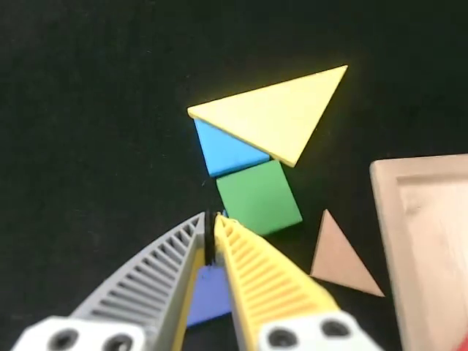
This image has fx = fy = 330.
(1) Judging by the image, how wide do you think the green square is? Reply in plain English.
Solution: About 3.5 cm.
